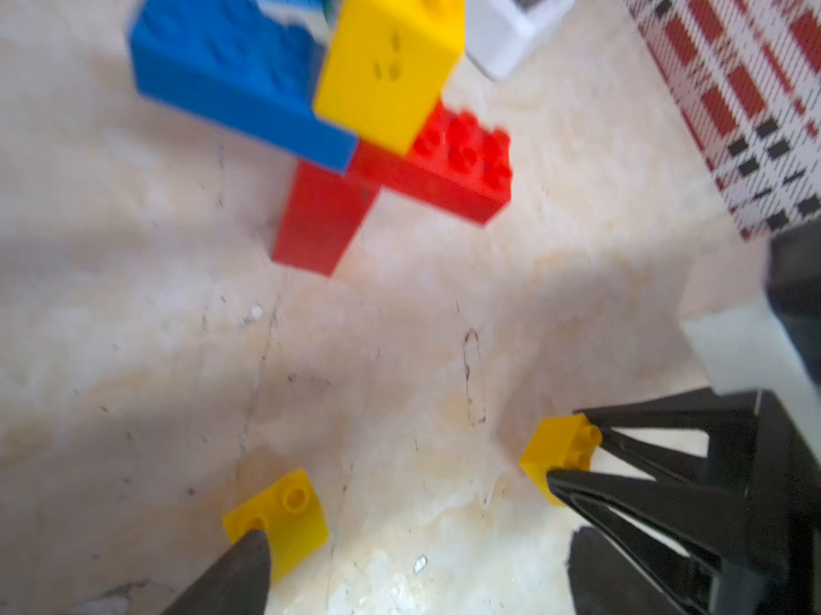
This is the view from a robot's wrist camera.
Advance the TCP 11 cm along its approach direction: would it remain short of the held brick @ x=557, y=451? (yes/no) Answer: No
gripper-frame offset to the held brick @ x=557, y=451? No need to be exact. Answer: Right: 7 cm; down: 5 cm; forward: 8 cm
